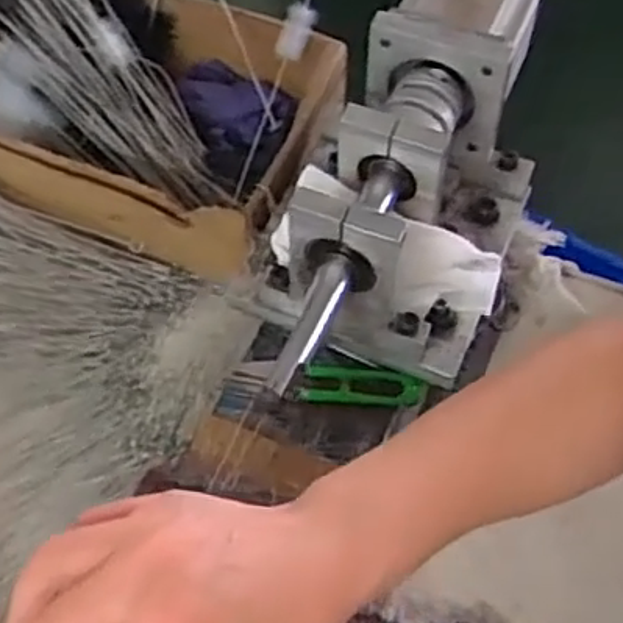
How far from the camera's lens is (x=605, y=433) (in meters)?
0.422

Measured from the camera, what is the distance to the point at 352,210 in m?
0.451

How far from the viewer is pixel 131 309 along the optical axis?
0.613 meters

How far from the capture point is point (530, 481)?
0.416 meters

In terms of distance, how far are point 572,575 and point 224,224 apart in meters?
0.294

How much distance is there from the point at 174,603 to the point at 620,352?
0.236 m

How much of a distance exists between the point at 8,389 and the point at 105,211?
0.134 metres

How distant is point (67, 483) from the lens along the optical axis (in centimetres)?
53.6

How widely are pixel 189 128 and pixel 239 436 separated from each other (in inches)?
9.88

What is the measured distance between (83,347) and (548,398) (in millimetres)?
316

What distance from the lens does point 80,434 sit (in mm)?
562

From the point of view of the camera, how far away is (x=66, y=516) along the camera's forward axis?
522 millimetres

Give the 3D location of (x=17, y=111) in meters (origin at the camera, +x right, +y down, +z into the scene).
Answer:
(-0.215, -0.147, 0.652)

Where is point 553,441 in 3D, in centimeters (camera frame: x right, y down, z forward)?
(11.3, 6.0, 42.1)

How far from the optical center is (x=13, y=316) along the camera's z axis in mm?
589

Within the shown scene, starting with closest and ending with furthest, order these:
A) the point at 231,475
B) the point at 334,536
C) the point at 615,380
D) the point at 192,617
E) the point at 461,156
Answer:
the point at 192,617
the point at 334,536
the point at 615,380
the point at 231,475
the point at 461,156

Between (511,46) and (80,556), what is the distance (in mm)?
368

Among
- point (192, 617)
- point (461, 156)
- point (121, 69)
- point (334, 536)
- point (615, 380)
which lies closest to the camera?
point (192, 617)

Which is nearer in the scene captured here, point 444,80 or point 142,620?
point 142,620

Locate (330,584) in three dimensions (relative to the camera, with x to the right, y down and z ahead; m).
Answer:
(0.007, 0.100, 0.336)

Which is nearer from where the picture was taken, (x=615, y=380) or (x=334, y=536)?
(x=334, y=536)

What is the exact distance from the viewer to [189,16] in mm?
691

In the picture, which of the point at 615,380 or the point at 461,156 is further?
the point at 461,156
